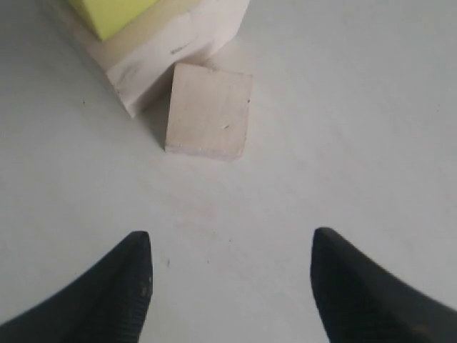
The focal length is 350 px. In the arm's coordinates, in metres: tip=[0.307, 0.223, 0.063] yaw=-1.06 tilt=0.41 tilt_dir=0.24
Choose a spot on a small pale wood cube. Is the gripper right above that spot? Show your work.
Small pale wood cube: pixel (210, 98)
Spot straight below the gripper: (210, 221)
Offset right in the image ≈ -0.005 m
Offset up in the image ≈ 0.065 m
Image right, in the arm's axes = (cos(yaw), sin(yaw)) = (cos(-1.06), sin(-1.06)) = (0.489, -0.872)
Image up, in the arm's axes = (-sin(yaw), cos(yaw)) = (0.872, 0.489)
Move = offset right * image right + offset up * image up = -0.005 * (0.489, -0.872) + 0.065 * (0.872, 0.489) = (0.054, 0.036) m
Goal = tip + move = (0.307, 0.223) + (0.054, 0.036) = (0.361, 0.259) m
Distance to move = sqrt(0.054^2 + 0.036^2) = 0.065 m
Lined up (within 0.02 m)? 0.065 >= 0.02, so no
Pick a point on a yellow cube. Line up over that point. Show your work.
Yellow cube: pixel (105, 17)
Spot straight below the gripper: (210, 221)
Offset right in the image ≈ -0.043 m
Offset up in the image ≈ 0.077 m
Image right, in the arm's axes = (cos(yaw), sin(yaw)) = (cos(-1.06), sin(-1.06)) = (0.489, -0.872)
Image up, in the arm's axes = (-sin(yaw), cos(yaw)) = (0.872, 0.489)
Move = offset right * image right + offset up * image up = -0.043 * (0.489, -0.872) + 0.077 * (0.872, 0.489) = (0.046, 0.075) m
Goal = tip + move = (0.307, 0.223) + (0.046, 0.075) = (0.353, 0.298) m
Distance to move = sqrt(0.046^2 + 0.075^2) = 0.088 m
Lined up already (within 0.02 m)? 0.088 >= 0.02, so no
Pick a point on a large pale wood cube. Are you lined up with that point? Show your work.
Large pale wood cube: pixel (175, 31)
Spot straight below the gripper: (210, 221)
Offset right in the image ≈ -0.022 m
Offset up in the image ≈ 0.084 m
Image right, in the arm's axes = (cos(yaw), sin(yaw)) = (cos(-1.06), sin(-1.06)) = (0.489, -0.872)
Image up, in the arm's axes = (-sin(yaw), cos(yaw)) = (0.872, 0.489)
Move = offset right * image right + offset up * image up = -0.022 * (0.489, -0.872) + 0.084 * (0.872, 0.489) = (0.062, 0.060) m
Goal = tip + move = (0.307, 0.223) + (0.062, 0.060) = (0.369, 0.283) m
Distance to move = sqrt(0.062^2 + 0.060^2) = 0.086 m
Lined up (within 0.02 m)? 0.086 >= 0.02, so no
